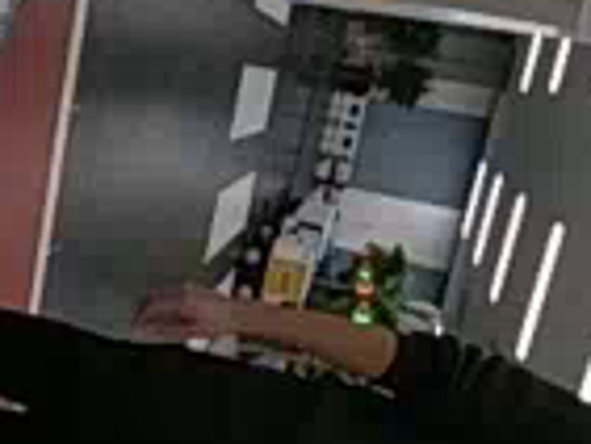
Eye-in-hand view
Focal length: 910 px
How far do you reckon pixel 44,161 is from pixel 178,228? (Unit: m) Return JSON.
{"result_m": 2.14}
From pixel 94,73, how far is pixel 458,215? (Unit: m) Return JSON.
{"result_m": 4.48}
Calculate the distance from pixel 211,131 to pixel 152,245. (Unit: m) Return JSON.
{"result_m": 1.11}
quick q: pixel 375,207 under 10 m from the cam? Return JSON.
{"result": true}
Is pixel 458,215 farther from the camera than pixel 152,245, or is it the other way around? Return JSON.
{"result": "pixel 458,215"}
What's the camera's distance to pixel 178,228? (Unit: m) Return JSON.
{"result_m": 4.98}
